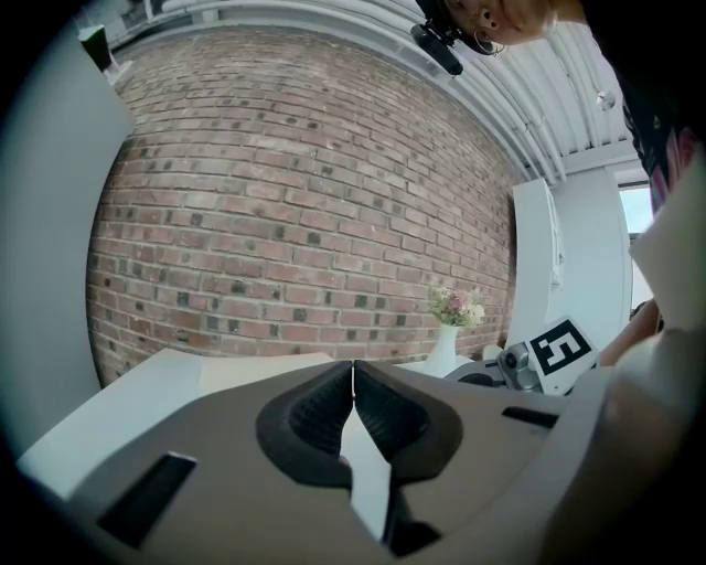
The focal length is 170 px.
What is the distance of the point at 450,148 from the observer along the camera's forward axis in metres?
0.729

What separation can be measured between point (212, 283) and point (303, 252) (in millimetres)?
294

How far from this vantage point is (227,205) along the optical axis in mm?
409

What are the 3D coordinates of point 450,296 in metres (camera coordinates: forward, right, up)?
(0.446, 0.287, -0.049)

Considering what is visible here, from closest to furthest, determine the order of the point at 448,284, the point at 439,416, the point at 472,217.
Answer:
1. the point at 439,416
2. the point at 448,284
3. the point at 472,217

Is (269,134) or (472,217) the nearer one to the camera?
(269,134)

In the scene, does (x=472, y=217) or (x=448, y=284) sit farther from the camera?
(x=472, y=217)

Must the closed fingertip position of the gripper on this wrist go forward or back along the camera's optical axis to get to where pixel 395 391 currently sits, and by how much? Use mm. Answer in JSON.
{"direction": "back", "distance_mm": 49}

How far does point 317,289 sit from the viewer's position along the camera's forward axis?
51.6 centimetres

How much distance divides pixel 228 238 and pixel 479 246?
1168 millimetres

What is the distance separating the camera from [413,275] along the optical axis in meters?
0.644

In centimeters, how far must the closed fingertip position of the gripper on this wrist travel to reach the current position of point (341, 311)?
44.2

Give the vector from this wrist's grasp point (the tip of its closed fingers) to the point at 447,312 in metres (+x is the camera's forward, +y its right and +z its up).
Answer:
(0.350, 0.279, -0.047)

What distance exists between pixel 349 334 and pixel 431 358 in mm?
284

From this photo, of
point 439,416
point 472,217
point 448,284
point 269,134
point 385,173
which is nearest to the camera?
point 439,416

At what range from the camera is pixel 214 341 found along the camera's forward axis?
1.343ft

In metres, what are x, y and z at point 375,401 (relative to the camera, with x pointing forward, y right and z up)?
(0.074, 0.012, -0.062)

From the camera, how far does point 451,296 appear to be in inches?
17.35

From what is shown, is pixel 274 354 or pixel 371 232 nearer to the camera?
pixel 274 354

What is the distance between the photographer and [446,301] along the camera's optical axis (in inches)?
18.32

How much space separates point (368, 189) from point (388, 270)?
1.017 ft

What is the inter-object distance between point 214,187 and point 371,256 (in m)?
0.565

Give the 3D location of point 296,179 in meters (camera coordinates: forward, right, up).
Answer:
(0.475, -0.181, 0.324)

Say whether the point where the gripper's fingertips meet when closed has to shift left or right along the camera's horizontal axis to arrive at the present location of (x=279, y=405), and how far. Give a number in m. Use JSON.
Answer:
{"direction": "left", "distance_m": 0.035}

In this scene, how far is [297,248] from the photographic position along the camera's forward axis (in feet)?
1.605

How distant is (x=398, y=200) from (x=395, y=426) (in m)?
0.688

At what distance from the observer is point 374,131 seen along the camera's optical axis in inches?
22.12
